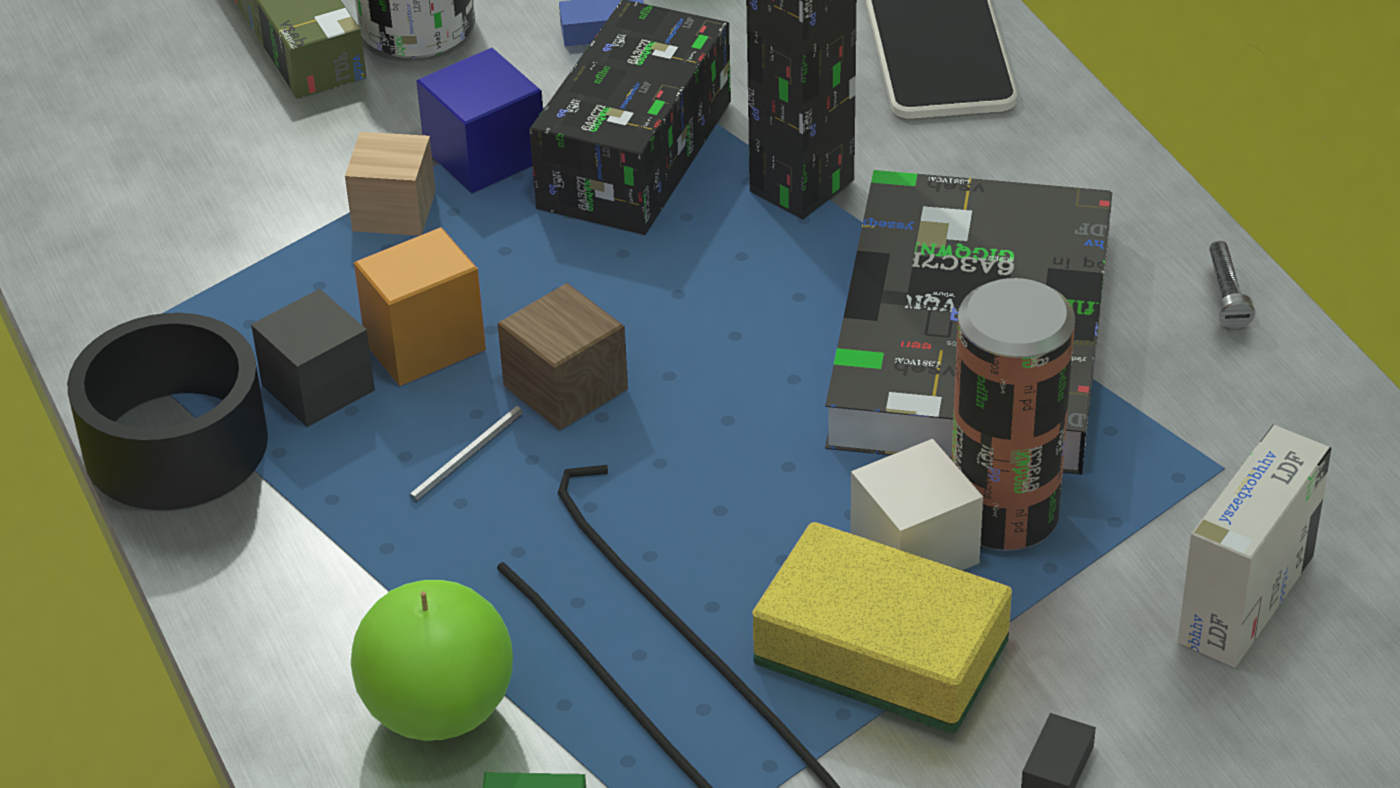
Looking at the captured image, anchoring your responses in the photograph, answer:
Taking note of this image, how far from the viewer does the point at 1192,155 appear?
104.08 inches

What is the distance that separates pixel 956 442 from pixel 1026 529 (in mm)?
56

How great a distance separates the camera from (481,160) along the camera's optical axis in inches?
63.58

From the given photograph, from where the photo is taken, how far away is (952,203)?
1.563m

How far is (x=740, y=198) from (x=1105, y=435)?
0.865 ft

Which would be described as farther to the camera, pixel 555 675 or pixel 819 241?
pixel 819 241

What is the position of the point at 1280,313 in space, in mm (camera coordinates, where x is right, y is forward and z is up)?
(303, 1539, 42)

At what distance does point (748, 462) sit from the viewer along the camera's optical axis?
146.6 cm

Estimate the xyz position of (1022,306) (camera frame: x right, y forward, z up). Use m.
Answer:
(0.147, 1.344, 0.040)

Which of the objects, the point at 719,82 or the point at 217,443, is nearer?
the point at 217,443

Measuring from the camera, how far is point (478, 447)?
147.5 cm

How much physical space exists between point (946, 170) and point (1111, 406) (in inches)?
8.11

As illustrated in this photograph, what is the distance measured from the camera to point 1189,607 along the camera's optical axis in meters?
1.352

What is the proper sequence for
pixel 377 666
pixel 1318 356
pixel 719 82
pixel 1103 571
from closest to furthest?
pixel 377 666 < pixel 1103 571 < pixel 1318 356 < pixel 719 82

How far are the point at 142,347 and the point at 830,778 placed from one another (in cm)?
42.8

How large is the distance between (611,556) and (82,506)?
1041 millimetres

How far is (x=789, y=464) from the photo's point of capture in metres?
1.464

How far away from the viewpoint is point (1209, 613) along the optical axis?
4.420 feet

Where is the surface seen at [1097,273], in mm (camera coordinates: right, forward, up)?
(205, 1519, 62)

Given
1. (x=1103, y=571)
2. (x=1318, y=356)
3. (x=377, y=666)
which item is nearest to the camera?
(x=377, y=666)

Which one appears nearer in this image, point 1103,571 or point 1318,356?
point 1103,571

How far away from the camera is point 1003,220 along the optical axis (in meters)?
1.552

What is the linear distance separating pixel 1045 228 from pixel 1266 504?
263 mm
